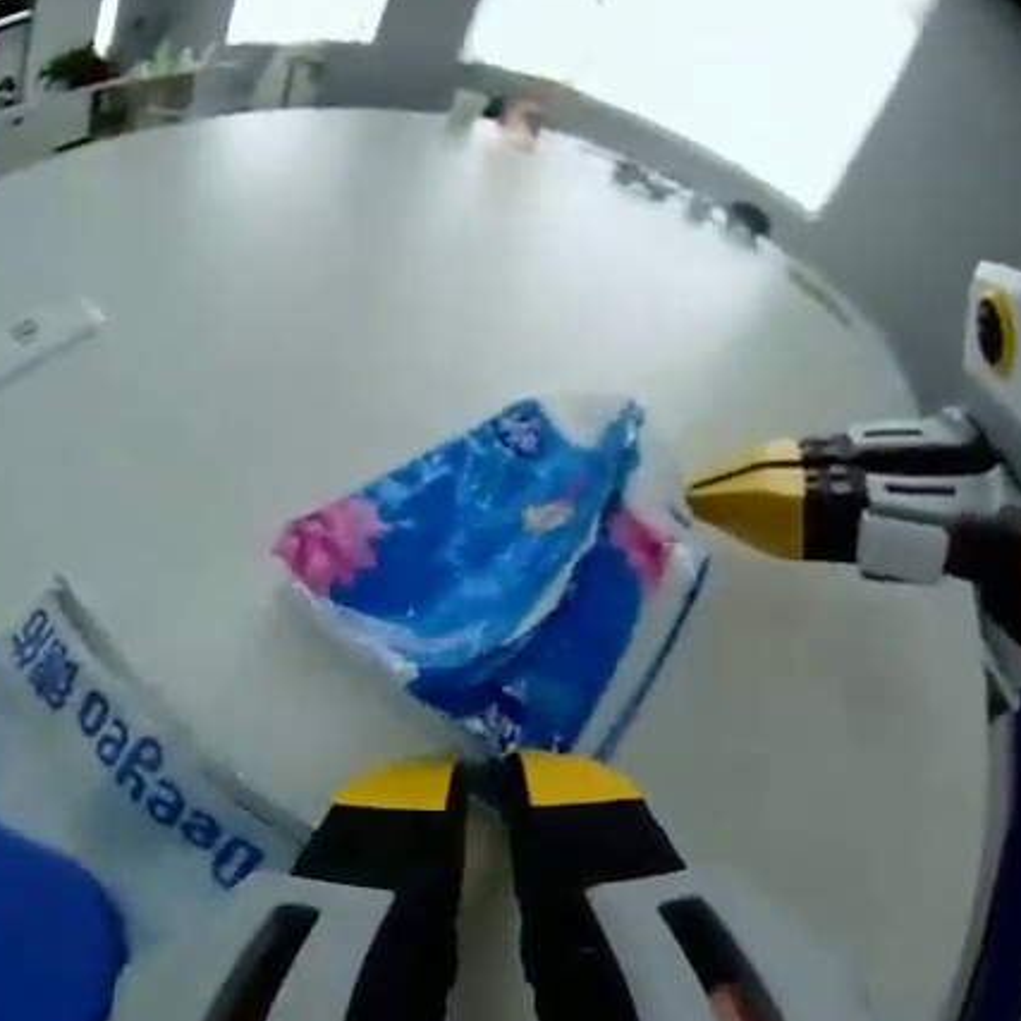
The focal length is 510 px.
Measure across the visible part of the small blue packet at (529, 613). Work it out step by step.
Actual span ~ 10.9 cm
Edge pixels: (439, 445), (604, 753)
Apparent span = sqrt((604 - 439)**2 + (753 - 445)**2) = 349 px
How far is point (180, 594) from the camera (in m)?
0.133
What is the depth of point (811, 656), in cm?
19.3
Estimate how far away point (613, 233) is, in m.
0.482
